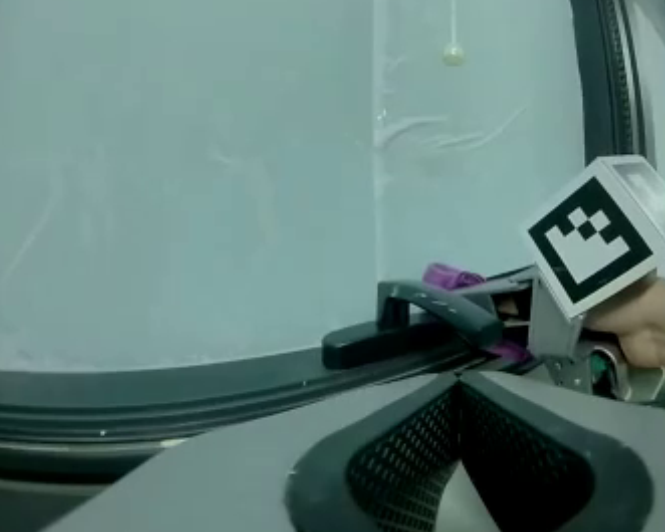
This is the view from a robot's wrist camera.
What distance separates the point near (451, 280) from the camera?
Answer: Depth: 26.2 cm.
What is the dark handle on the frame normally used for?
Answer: It is normally gripped by hand to open or close something.
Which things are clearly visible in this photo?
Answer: Dark handle, dark frame, pale panel, marker cube, hand, purple item, gripper fingers
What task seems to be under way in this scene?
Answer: Possibly operating the handle with a hand-held gripper
